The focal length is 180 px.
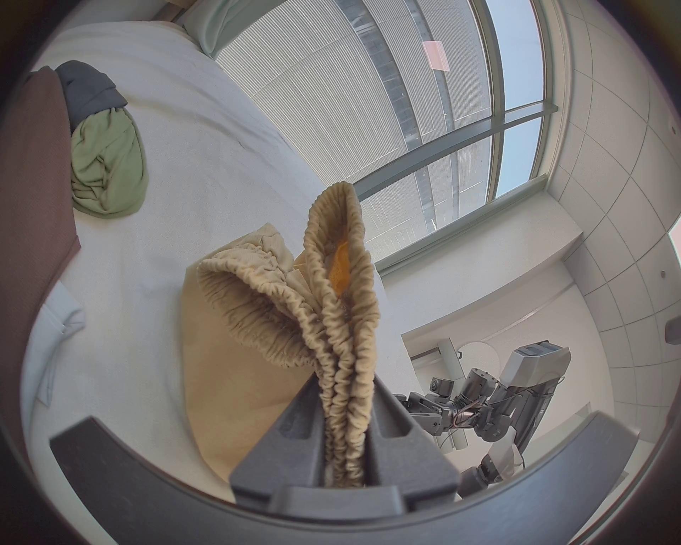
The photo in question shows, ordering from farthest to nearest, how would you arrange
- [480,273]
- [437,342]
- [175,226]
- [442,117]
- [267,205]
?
[437,342] > [480,273] > [442,117] > [267,205] > [175,226]

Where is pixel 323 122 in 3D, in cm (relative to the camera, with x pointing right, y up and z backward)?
(-10.4, 92.8, -93.8)

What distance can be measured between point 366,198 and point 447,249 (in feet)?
3.86

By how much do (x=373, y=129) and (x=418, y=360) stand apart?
2593 mm

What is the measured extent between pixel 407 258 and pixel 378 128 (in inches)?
53.79

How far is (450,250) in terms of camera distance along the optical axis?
188.7cm

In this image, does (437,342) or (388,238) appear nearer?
(388,238)

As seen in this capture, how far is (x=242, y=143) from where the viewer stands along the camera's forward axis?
386 mm

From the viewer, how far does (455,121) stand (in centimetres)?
103.5

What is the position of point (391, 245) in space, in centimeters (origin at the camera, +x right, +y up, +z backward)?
(55.6, 30.3, -194.7)

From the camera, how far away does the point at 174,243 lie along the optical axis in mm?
163

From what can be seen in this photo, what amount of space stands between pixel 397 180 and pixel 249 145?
1.21 m

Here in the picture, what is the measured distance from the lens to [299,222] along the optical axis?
50.1 cm

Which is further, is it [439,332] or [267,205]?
[439,332]

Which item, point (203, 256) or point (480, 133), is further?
point (480, 133)

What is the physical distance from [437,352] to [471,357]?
50.9cm

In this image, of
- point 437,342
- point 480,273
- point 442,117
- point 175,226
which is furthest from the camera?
point 437,342

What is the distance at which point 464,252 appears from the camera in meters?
1.80

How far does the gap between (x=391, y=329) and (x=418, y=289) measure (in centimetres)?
121.8

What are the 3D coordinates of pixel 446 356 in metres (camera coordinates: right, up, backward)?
(1.281, -1.006, -1.929)

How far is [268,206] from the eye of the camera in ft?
1.27

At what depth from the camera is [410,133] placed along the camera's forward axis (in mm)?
1110

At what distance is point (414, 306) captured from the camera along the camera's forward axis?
1924 millimetres
